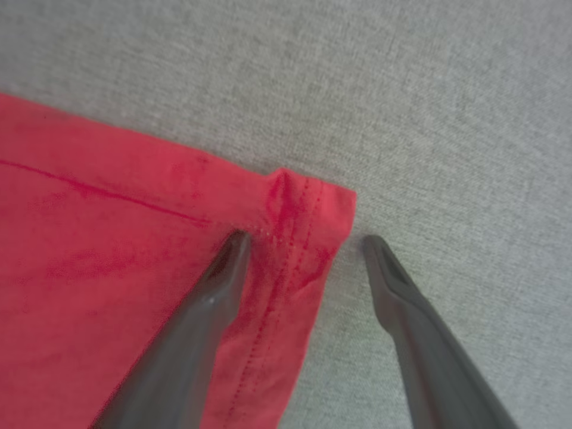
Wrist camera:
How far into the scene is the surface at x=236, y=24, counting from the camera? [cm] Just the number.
8.6
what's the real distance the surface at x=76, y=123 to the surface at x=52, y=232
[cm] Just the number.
3.2
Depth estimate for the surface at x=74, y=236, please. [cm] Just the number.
8.7
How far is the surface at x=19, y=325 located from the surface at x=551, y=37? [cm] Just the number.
20.6
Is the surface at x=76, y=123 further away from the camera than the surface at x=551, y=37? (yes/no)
No
